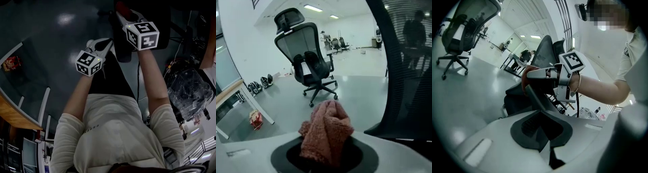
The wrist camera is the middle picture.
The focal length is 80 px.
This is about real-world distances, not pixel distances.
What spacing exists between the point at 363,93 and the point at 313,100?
785 mm

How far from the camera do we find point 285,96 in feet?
5.35

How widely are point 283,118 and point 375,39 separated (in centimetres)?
651.4

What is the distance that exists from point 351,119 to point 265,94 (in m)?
2.33

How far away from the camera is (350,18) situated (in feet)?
14.89

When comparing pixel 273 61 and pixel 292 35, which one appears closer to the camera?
pixel 292 35

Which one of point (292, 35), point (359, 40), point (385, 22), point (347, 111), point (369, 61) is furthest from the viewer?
point (359, 40)

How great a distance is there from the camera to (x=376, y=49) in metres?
4.44

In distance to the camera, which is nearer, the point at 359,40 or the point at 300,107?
the point at 300,107

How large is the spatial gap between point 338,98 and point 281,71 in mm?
3200

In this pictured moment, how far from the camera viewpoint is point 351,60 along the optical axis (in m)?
3.42

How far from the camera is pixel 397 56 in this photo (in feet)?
0.37

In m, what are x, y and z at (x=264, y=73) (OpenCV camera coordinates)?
(-2.373, -0.537, 2.772)

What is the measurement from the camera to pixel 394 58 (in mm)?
115

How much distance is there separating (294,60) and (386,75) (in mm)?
1953

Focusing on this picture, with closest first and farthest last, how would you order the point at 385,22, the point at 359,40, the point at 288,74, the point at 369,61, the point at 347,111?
the point at 385,22 < the point at 347,111 < the point at 369,61 < the point at 288,74 < the point at 359,40

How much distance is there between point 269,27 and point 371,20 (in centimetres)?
602.1

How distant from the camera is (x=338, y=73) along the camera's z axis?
2.51 metres

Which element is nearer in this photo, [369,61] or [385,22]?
[385,22]

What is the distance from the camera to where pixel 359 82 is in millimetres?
1409

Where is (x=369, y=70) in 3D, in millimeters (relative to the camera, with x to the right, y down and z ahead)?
(1403, -500, 2254)

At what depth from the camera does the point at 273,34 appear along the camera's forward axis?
2864 mm

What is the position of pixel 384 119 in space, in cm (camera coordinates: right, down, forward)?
(14.6, 7.8, 15.5)
